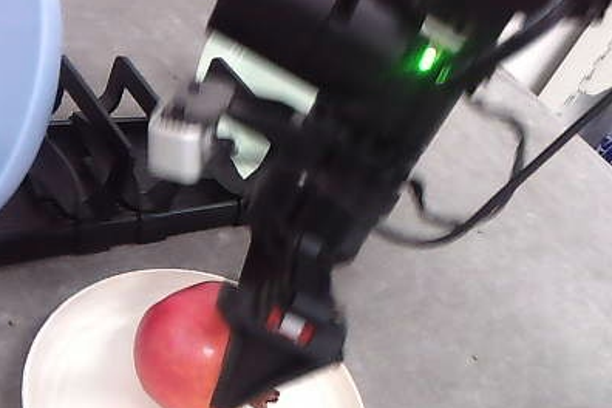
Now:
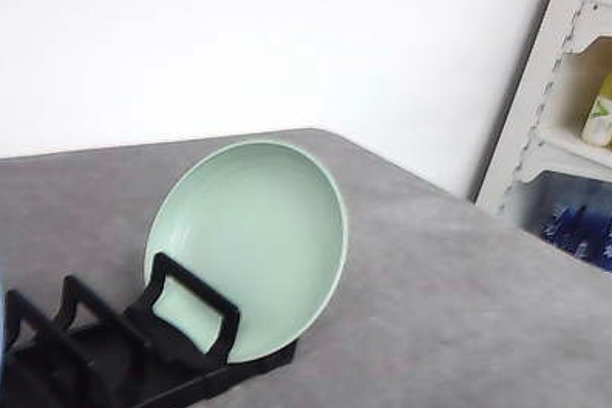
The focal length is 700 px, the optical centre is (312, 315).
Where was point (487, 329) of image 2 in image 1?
[523, 230]
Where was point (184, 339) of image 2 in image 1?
[226, 157]
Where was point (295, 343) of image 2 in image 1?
hidden
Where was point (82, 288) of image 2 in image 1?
[132, 74]
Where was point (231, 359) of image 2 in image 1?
hidden
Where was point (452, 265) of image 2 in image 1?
[503, 156]
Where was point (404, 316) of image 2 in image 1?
[445, 195]
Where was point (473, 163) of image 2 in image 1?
[543, 59]
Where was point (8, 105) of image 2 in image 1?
out of view
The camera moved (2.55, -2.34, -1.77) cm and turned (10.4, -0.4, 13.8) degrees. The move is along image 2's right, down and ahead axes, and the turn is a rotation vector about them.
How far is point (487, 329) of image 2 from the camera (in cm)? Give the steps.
Match in image 1: (523, 230)
Lens distortion: small
With the camera's turn undone = (523, 230) rotated by (-10.4, 0.4, -13.8) degrees = (515, 308)
Parallax in x = 515 − 487 = 28 px
Pixels from centre = 515 − 312 = 203 px
Depth = (focal length × move right − pixels from centre × move ahead) ÷ parallax = (700 × 2.55 − 203 × (-1.77)) ÷ 28 = (1785 − (-359.31)) ÷ 28 = 2144.31 ÷ 28 = 76.6 cm
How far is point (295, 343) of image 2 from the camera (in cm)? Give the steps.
Match in image 1: hidden, so can't triangulate
Estimated depth ≈ 65.4 cm
